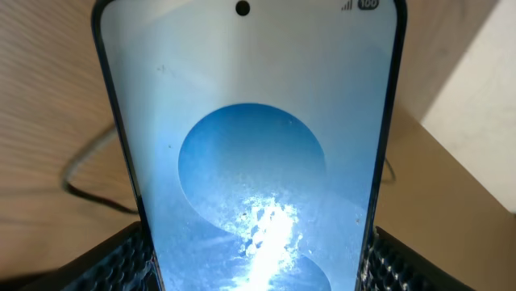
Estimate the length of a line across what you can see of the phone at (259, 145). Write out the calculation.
True size ≈ 7.7 cm
Edge pixels: (122, 145), (385, 145)
Size in pixels = 385 - 122 = 263 px
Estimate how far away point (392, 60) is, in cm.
6.7
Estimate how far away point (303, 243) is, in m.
0.087
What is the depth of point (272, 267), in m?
0.091
